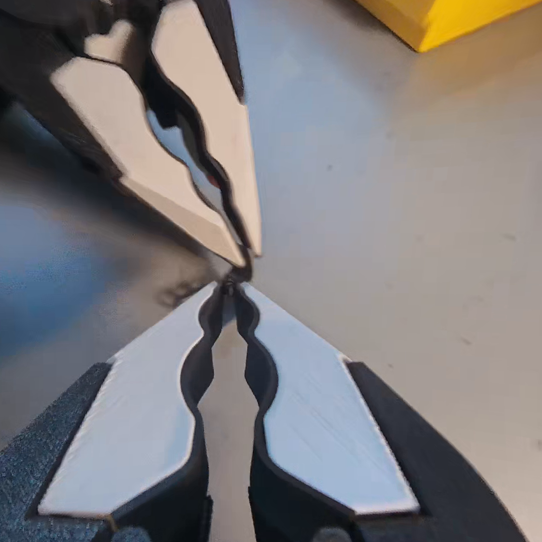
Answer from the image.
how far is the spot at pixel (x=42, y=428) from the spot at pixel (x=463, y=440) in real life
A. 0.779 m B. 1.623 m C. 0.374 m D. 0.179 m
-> D. 0.179 m
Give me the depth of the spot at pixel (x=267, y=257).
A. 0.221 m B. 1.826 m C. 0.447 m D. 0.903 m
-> A. 0.221 m
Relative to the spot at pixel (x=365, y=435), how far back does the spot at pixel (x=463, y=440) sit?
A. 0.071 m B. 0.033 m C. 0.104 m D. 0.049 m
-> C. 0.104 m
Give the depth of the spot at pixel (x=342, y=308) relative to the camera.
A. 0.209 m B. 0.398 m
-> A. 0.209 m
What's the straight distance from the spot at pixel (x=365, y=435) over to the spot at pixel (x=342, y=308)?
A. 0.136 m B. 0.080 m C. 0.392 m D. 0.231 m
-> A. 0.136 m
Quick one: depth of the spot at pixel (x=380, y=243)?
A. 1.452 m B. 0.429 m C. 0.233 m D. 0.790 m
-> C. 0.233 m
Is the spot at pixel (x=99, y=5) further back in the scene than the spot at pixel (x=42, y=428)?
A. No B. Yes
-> B. Yes
